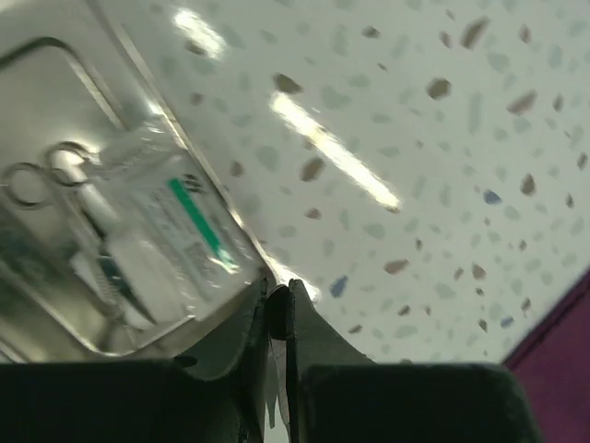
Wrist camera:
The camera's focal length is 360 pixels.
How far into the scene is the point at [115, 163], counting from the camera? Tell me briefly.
The scene depth at the point at [115, 163] is 21.7cm.
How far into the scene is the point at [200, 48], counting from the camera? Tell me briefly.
The scene depth at the point at [200, 48] is 21.7cm.
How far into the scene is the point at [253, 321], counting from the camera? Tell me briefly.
The scene depth at the point at [253, 321] is 10.0cm.
